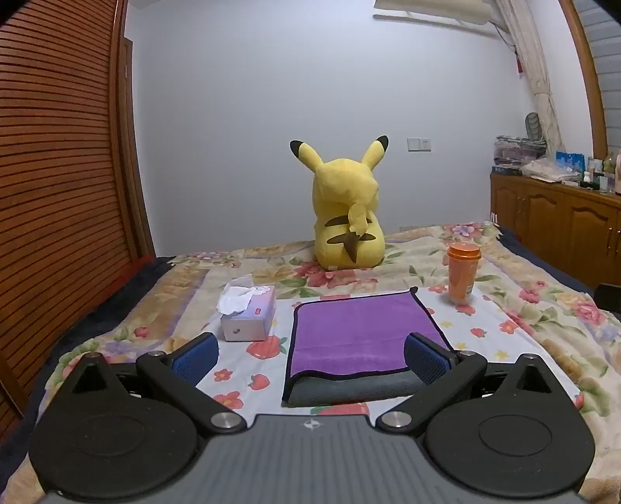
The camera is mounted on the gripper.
the yellow plush toy seen at <347, 217> vs the spot at pixel <257, 299>, which is further away
Answer: The yellow plush toy seen at <347, 217>.
What depth would a depth sensor at the camera report for the lid seen at <464, 251>? Answer in inches. No need to be exact.
Answer: 22 inches.
In this picture, how far from the camera is the purple towel seen at <349, 333>? Answer in inches. No need to be exact.
Answer: 21 inches.
Say the depth of the wooden cabinet seen at <559, 229>. Answer in inches. No need to be exact.
Answer: 45 inches.
What's the distance from my viewpoint to the tissue box seen at <248, 314>? Answer in inches. No need to be exact.
Answer: 21 inches.
How far are the yellow plush toy seen at <347, 217> and the lid seen at <464, 251> from each other? Answer in inches. No need to be exact.
Answer: 15 inches.
For this image, determine the depth of the spot at pixel <180, 212>. Answer in inches. No need to be exact.
Answer: 72 inches.
How far away does the spot at pixel <376, 410> sit from the point where this was shot? Answer in inches. No need to be exact.
Answer: 14 inches.
